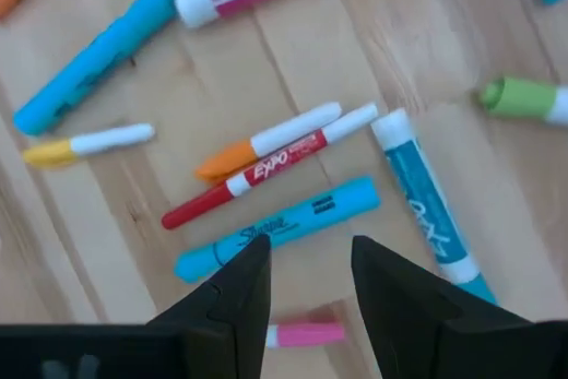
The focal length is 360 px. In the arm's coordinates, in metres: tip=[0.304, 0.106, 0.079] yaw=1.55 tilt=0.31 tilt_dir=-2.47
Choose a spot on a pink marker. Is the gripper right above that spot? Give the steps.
Pink marker: at (204, 4)
Where the gripper would land: (327, 205)
Gap right in the image ≈ -0.066 m
Gap up in the image ≈ 0.103 m
Image right, in the arm's axes = (cos(yaw), sin(yaw)) = (cos(1.55), sin(1.55)) = (0.021, 1.000)
Image up, in the arm's axes = (-sin(yaw), cos(yaw)) = (-1.000, 0.021)
Move = gap right × image right + gap up × image up = -0.066 × (0.021, 1.000) + 0.103 × (-1.000, 0.021) = (-0.104, -0.064) m
Goal = tip + move = (0.304, 0.106) + (-0.104, -0.064) = (0.200, 0.042) m
Distance to move = √((-0.104)² + (-0.064)²) = 0.122 m
Lined up (within 0.02 m)? 0.122 ≥ 0.02, so no
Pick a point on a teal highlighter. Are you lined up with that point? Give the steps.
Teal highlighter: at (350, 200)
Where the gripper would land: (327, 205)
Gap right in the image ≈ 0.011 m
Gap up in the image ≈ 0.003 m
Image right, in the arm's axes = (cos(yaw), sin(yaw)) = (cos(1.55), sin(1.55)) = (0.021, 1.000)
Image up, in the arm's axes = (-sin(yaw), cos(yaw)) = (-1.000, 0.021)
Move = gap right × image right + gap up × image up = 0.011 × (0.021, 1.000) + 0.003 × (-1.000, 0.021) = (-0.003, 0.011) m
Goal = tip + move = (0.304, 0.106) + (-0.003, 0.011) = (0.301, 0.117) m
Distance to move = √((-0.003)² + 0.011²) = 0.011 m
Lined up (within 0.02 m)? 0.011 < 0.02, so yes
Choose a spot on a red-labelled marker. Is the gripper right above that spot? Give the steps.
Red-labelled marker: at (287, 156)
Where the gripper would land: (327, 205)
Gap right in the image ≈ -0.023 m
Gap up in the image ≈ 0.025 m
Image right, in the arm's axes = (cos(yaw), sin(yaw)) = (cos(1.55), sin(1.55)) = (0.021, 1.000)
Image up, in the arm's axes = (-sin(yaw), cos(yaw)) = (-1.000, 0.021)
Move = gap right × image right + gap up × image up = -0.023 × (0.021, 1.000) + 0.025 × (-1.000, 0.021) = (-0.025, -0.022) m
Goal = tip + move = (0.304, 0.106) + (-0.025, -0.022) = (0.279, 0.084) m
Distance to move = √((-0.025)² + (-0.022)²) = 0.033 m
Lined up (within 0.02 m)? 0.033 ≥ 0.02, so no
